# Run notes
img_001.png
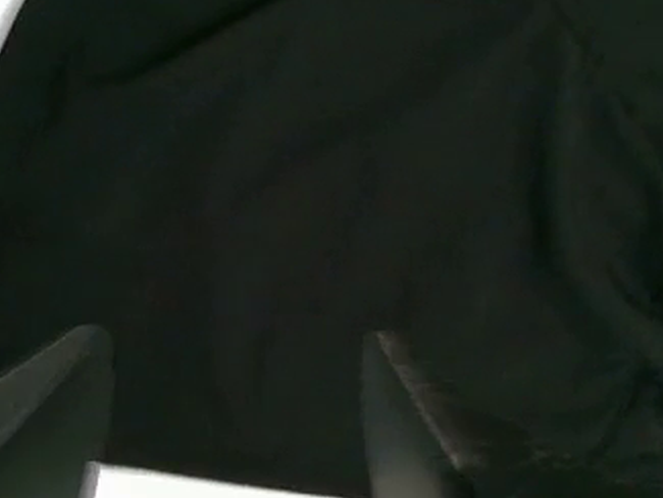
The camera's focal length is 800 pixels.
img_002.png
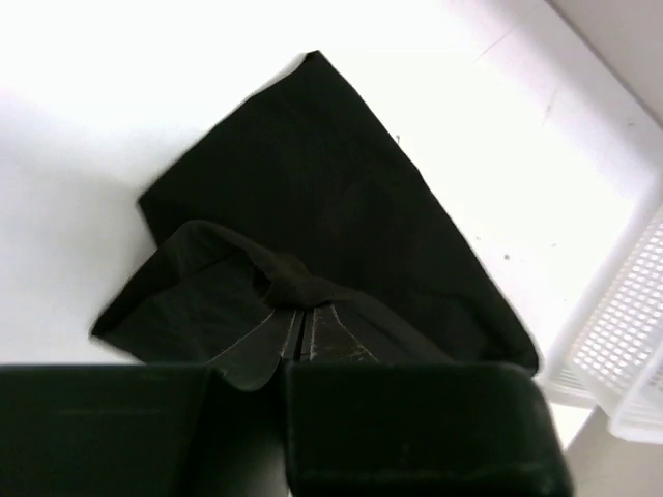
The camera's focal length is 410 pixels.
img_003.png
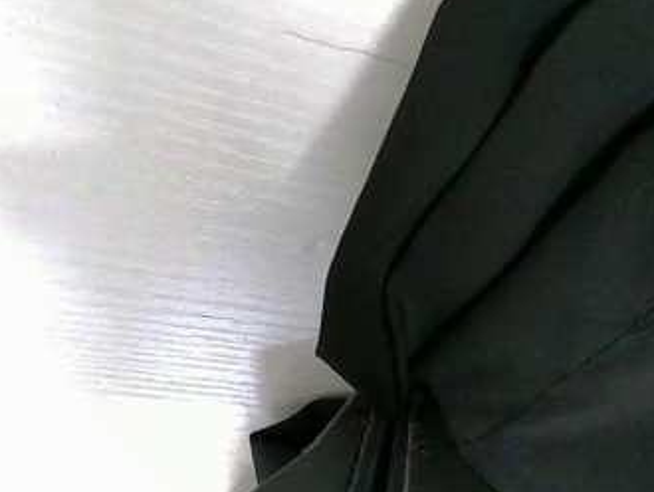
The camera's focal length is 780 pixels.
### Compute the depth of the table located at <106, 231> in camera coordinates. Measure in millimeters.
122

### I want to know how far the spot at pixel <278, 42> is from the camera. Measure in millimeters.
101

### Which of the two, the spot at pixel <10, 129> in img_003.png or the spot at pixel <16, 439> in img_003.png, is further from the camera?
spot at pixel <16, 439> in img_003.png

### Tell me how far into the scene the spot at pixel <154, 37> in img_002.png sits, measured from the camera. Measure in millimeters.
257

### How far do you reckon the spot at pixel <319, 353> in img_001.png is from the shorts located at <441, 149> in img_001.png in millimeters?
114

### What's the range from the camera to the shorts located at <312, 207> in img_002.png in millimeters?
340

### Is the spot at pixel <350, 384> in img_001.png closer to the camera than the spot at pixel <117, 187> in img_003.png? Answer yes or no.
No.

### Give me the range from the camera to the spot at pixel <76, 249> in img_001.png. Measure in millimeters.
325

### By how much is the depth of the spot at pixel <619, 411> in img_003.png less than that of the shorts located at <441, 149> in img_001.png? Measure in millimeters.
221

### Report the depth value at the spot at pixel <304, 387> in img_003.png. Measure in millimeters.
152

